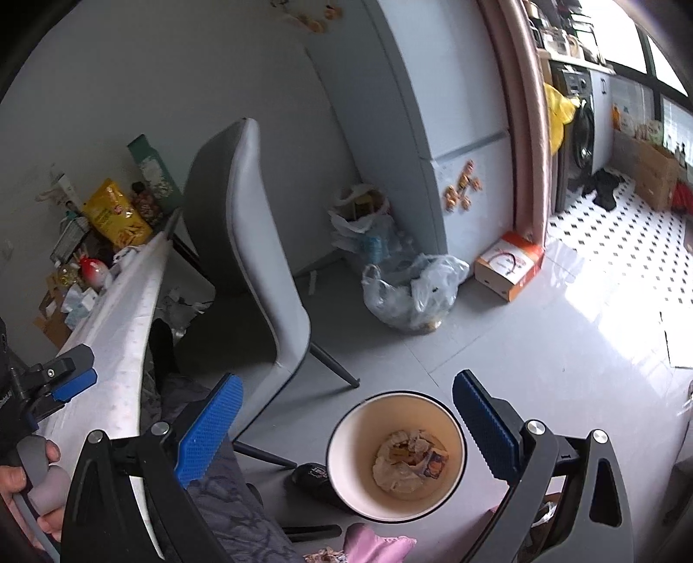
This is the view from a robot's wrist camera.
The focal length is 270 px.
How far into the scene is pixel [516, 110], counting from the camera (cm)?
Its depth is about 61.2 cm.
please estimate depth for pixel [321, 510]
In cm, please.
It's roughly 65.5 cm from the lens.
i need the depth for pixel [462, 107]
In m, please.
About 0.589 m.
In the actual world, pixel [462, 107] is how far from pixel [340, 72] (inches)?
The distance is about 16.9 in.
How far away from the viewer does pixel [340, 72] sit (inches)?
About 26.5 in from the camera.
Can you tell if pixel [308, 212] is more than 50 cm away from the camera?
yes
